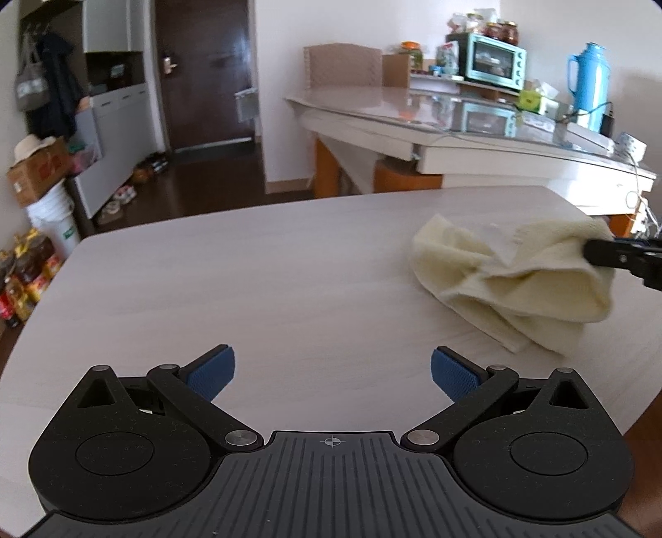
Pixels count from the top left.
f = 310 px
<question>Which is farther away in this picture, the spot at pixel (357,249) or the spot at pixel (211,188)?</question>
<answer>spot at pixel (211,188)</answer>
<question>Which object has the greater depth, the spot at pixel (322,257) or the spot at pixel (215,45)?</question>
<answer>spot at pixel (215,45)</answer>
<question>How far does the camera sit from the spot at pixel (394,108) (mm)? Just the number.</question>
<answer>501</answer>
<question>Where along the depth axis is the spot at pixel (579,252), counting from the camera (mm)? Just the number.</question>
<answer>161</answer>
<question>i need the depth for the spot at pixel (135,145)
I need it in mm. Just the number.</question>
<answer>2194</answer>
